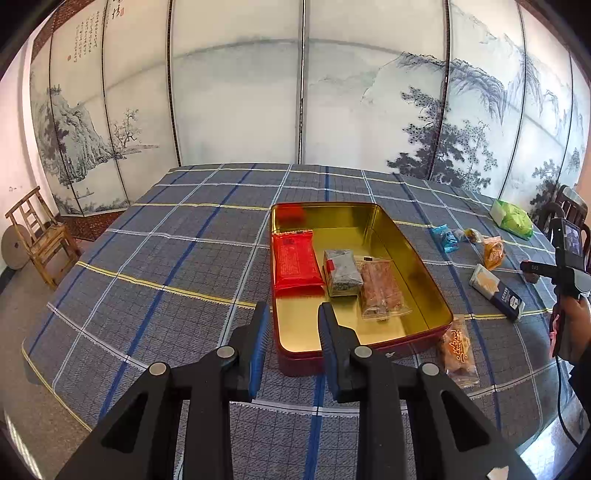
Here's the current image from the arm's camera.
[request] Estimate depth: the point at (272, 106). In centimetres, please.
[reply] about 65.7 cm
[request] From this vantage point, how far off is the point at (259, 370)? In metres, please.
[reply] about 0.074 m
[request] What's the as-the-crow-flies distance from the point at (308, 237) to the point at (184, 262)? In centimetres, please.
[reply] about 18.8 cm
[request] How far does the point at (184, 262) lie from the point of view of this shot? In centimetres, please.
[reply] about 30.7 cm
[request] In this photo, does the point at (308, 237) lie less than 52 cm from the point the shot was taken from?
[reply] yes
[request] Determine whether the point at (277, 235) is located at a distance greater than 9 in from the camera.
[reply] yes
